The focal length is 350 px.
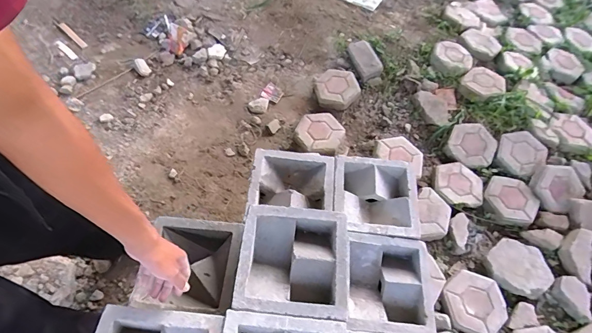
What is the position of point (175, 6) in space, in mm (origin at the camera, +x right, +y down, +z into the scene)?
(-626, -830, 1794)

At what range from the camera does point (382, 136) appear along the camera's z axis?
152.9 centimetres

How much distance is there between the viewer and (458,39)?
1.914m

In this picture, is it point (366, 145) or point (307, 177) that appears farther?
point (366, 145)

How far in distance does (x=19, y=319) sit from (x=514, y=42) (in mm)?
2539

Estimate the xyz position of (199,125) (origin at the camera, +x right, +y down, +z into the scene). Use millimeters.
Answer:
(-433, -186, 1545)

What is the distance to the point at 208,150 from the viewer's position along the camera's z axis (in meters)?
1.468

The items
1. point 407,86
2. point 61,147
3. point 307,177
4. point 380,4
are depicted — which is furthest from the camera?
point 380,4

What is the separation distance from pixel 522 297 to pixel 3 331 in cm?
145.5

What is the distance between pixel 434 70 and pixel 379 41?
1.025 feet

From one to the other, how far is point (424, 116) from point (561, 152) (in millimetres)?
664

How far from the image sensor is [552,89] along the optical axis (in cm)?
181.1

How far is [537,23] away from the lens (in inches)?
86.72

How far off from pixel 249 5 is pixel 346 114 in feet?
2.734

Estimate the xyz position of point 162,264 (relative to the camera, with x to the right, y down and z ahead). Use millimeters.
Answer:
(-209, 154, 540)

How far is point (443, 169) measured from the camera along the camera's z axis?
4.732 feet

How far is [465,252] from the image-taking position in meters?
1.317

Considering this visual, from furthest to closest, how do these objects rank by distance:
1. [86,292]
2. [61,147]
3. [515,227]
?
1. [515,227]
2. [86,292]
3. [61,147]

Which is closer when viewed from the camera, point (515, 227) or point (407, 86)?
point (515, 227)

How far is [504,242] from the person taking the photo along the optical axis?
132.9cm

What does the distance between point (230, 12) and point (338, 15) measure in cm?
57.3

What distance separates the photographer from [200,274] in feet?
2.385
